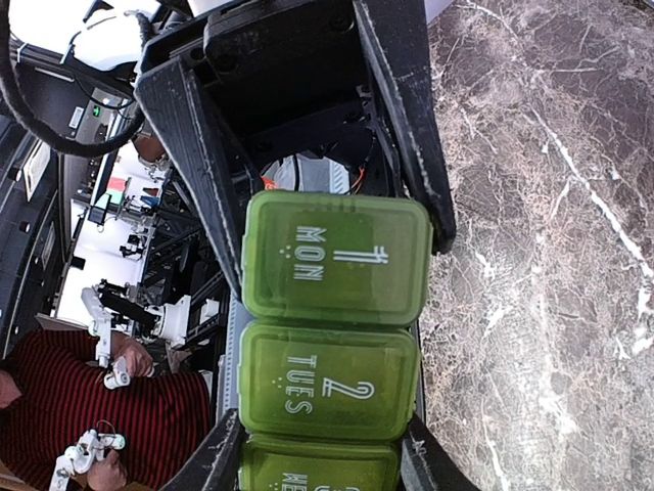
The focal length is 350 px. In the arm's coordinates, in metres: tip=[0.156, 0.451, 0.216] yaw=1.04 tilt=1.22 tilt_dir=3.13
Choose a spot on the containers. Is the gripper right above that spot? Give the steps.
Containers: pixel (332, 256)
Where the gripper would land: (546, 400)
Offset right in the picture ~ 0.034 m (measured parallel to the ground, though from here the point appears left of the landing spot)
Offset up in the picture ~ 0.034 m
Picture right, in the arm's axes = (cos(yaw), sin(yaw)) = (cos(1.04), sin(1.04)) = (0.506, 0.862)
Picture up, in the arm's axes = (-sin(yaw), cos(yaw)) = (-0.862, 0.506)
Move = offset right * picture right + offset up * picture up = 0.034 * (0.506, 0.862) + 0.034 * (-0.862, 0.506) = (-0.012, 0.047) m
New position = tip + move = (0.156, 0.451) + (-0.012, 0.047) = (0.144, 0.498) m
Length of the move = sqrt((-0.012)**2 + 0.047**2) = 0.049 m
Lined up (within 0.02 m)? 0.049 >= 0.02, so no
